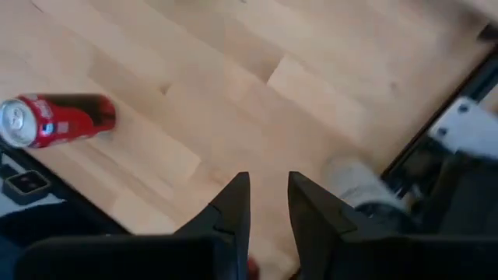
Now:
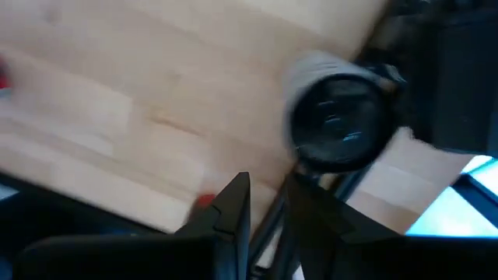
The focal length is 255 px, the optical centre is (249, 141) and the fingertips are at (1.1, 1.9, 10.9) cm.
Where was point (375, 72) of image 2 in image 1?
[402, 196]
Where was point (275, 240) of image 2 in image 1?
out of view
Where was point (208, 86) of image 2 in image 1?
[263, 162]
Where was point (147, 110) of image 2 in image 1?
[208, 169]
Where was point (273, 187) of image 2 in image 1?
[292, 258]
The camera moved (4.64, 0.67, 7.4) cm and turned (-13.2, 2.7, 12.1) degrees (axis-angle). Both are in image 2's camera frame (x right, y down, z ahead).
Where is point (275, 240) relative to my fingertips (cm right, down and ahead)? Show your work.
In image 1: out of view, so can't triangulate
Estimated depth: about 33.8 cm
Right of the camera = (x - centre x) * depth / focal length = (275 - 249) * 33.8 / 255 = 3.4 cm
Down from the camera = (y - centre y) * depth / focal length = (240 - 141) * 33.8 / 255 = 13.1 cm
Offset = (right, down, depth) - fingertips = (3.4, 13.1, 33.8) - (1.1, 1.9, 10.9) = (2.3, 11.2, 22.9) cm
Between the fingers? no
